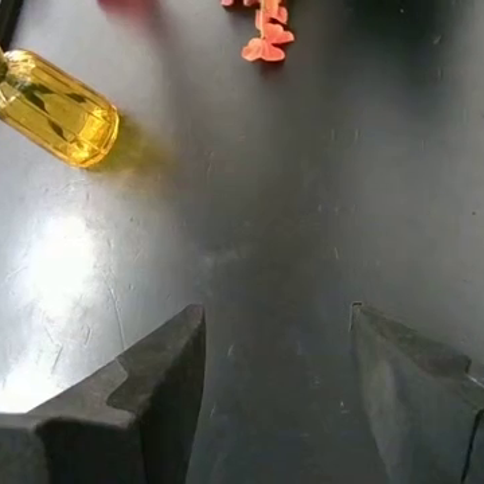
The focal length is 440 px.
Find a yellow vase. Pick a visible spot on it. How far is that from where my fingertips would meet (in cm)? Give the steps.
Where the fingertips would meet: at (279, 322), depth ≈ 11.0 cm
Yellow vase: at (39, 100), depth ≈ 31.6 cm
Ahead = object depth - fingertip depth = 31.6 - 11.0 = 20.6 cm
Right of the fingertips ≈ -15.6 cm
Down from the fingertips ≈ -12.6 cm
Straight-line distance = √(ahead² + right² + down²) = √(20.6² + (-15.6)² + (-12.6)²) = 28.7 cm
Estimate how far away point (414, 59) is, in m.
0.270
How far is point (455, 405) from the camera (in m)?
0.062
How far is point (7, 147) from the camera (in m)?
0.447
